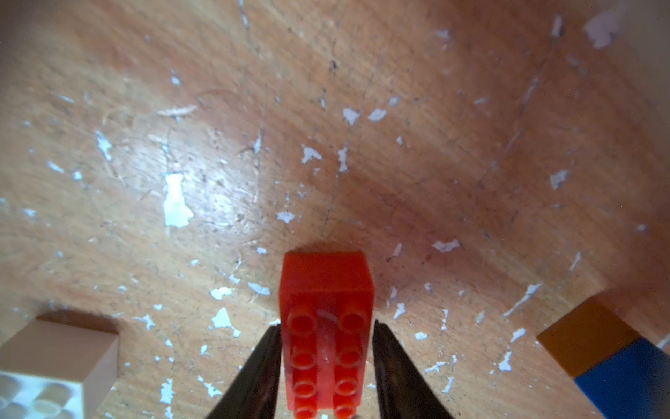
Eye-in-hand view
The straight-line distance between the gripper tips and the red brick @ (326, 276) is 1.2 inches.
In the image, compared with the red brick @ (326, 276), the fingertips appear lower.
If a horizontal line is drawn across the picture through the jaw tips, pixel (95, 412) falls below it.
